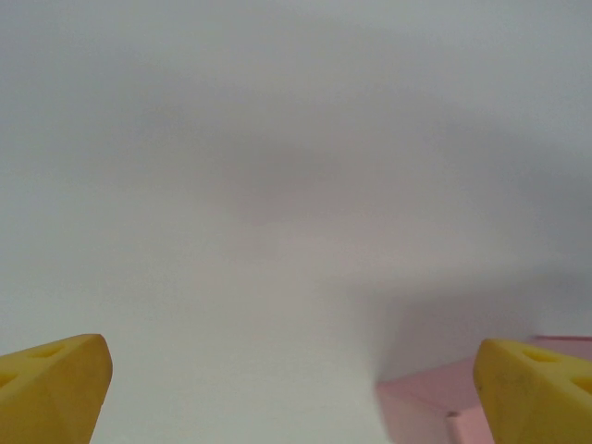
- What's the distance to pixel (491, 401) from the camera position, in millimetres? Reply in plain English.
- Seen from the camera, pixel (491, 401) lies at a depth of 88 mm.
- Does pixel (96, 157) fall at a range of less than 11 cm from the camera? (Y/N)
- N
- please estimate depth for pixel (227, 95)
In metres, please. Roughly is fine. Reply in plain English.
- The distance between the lens and pixel (227, 95) is 0.31 m.
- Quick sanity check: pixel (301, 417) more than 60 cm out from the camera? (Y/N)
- N
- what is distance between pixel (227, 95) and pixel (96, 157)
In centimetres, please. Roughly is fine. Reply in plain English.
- The straight-line distance between pixel (227, 95) and pixel (96, 157) is 11 cm.
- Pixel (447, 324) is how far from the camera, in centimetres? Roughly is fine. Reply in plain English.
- Pixel (447, 324) appears at a camera distance of 30 cm.
